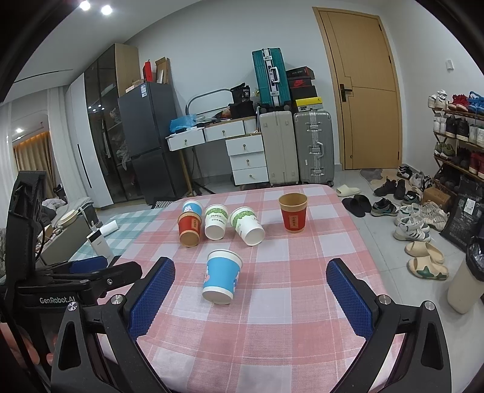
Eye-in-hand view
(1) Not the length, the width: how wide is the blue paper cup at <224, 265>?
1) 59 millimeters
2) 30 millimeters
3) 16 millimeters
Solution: 1
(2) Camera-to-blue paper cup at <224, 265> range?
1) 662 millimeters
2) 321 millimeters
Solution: 2
